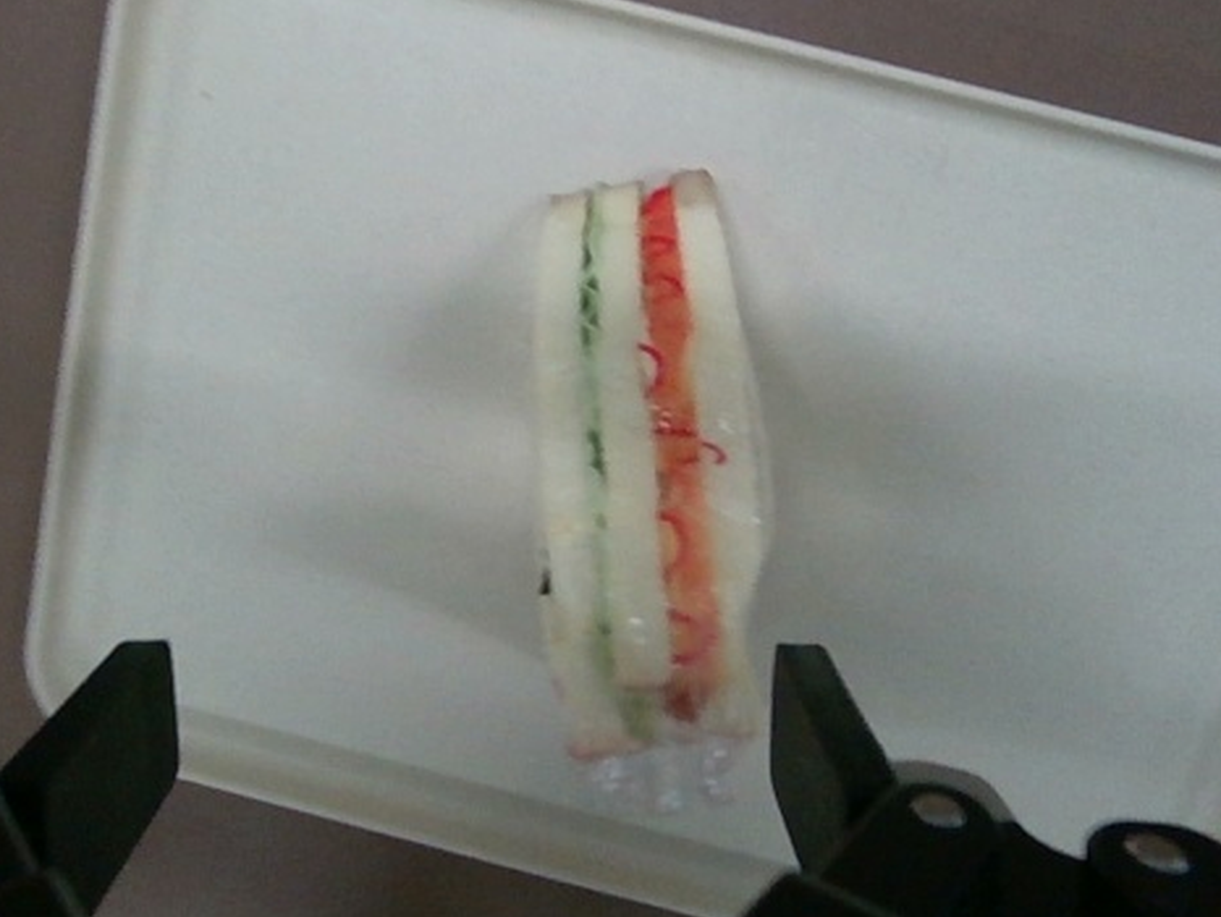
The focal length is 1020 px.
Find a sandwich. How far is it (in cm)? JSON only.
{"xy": [643, 451], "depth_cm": 23.1}
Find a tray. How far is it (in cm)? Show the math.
Location: (289, 347)
Edge pixels: (598, 890), (803, 47)
Size in pixels = sqrt((803 - 598)**2 + (890 - 47)**2) = 868 px
Physical size ~ 27.1 cm
Distance = focal length * physical size / size in pixels = 1020 * 27.1 / 868 = 31.8 cm
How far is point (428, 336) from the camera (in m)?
0.301
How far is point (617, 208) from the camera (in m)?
0.276
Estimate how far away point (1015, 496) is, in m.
0.296
